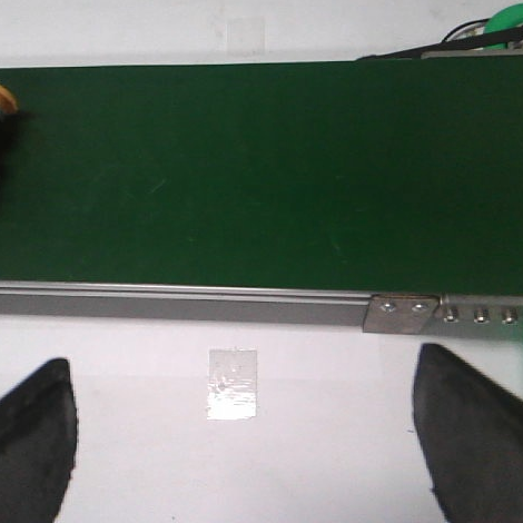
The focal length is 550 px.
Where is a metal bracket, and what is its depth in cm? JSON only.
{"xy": [392, 314], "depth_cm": 29.9}
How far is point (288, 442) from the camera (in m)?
0.324
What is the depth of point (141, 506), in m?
0.318
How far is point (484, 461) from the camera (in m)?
0.086
